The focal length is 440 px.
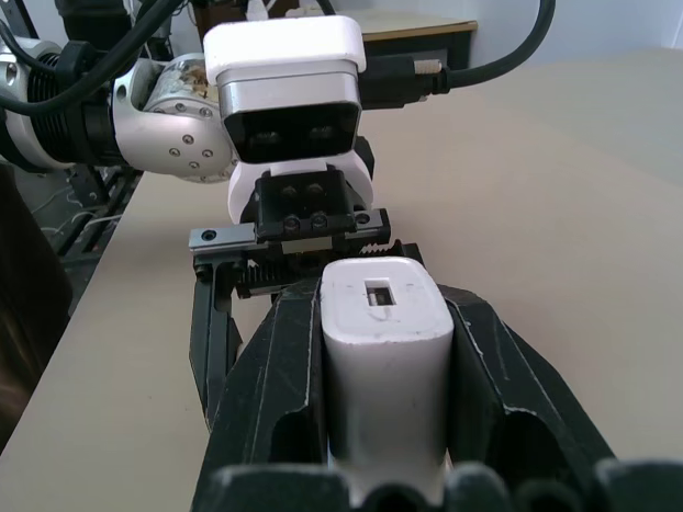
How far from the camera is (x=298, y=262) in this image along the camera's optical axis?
165mm

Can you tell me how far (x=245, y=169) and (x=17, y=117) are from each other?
0.138 metres

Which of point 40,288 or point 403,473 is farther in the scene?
point 40,288

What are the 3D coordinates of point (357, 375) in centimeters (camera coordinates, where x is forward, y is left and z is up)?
(6.9, -0.3, -1.9)

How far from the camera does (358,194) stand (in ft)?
0.609

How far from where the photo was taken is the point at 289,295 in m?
0.081

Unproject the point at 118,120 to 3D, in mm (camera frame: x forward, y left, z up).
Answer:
(221, 116, 70)

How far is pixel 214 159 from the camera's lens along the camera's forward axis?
235mm

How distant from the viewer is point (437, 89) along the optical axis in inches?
5.80

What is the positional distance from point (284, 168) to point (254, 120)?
0.163 ft

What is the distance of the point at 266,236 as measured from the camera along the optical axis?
5.89 inches

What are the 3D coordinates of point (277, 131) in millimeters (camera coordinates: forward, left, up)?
(135, 20, 39)

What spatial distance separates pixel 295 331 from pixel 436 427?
3.1cm

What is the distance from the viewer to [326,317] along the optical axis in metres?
0.073

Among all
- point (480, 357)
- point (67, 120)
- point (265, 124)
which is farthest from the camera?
point (67, 120)

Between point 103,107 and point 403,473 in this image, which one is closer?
point 403,473

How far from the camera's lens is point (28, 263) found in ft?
2.552

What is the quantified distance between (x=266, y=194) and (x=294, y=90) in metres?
0.053

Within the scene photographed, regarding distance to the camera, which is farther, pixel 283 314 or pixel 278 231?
pixel 278 231

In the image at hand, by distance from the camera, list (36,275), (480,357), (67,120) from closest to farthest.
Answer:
1. (480,357)
2. (67,120)
3. (36,275)

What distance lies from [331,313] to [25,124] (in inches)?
9.18

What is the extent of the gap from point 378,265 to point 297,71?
0.064 m

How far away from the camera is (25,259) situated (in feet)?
2.532
